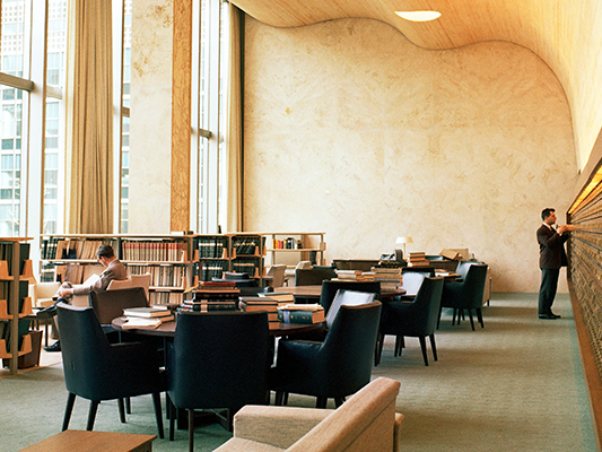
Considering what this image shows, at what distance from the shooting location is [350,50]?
14259 mm

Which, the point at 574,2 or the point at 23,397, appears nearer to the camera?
the point at 23,397

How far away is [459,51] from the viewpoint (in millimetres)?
13471

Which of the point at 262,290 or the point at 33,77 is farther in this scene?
the point at 33,77

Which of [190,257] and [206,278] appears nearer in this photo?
[190,257]

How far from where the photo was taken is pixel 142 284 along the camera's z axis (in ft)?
25.1

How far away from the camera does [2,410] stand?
451 centimetres

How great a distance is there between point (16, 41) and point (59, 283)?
346cm

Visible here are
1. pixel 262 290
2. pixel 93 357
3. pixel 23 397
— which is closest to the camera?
pixel 93 357

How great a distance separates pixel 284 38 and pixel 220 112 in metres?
2.30

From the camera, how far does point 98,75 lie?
31.9ft

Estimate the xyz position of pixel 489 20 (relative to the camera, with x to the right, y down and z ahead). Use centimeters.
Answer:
(353, -384, 1186)

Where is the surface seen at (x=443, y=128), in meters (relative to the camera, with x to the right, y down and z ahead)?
(3.05, -2.09, 13.57)

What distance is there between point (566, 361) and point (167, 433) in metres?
4.12

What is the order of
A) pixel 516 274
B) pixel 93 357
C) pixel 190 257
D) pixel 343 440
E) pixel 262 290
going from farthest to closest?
pixel 516 274, pixel 190 257, pixel 262 290, pixel 93 357, pixel 343 440

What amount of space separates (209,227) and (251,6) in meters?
4.86

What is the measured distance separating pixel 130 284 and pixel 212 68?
27.1ft

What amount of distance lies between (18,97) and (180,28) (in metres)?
2.50

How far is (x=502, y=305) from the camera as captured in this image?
1101 cm

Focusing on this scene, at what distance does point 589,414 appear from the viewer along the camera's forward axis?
441cm

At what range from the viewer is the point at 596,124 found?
5581 mm

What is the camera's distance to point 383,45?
14.0 meters

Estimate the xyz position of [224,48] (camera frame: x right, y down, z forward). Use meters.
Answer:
(-1.75, -4.06, 14.49)
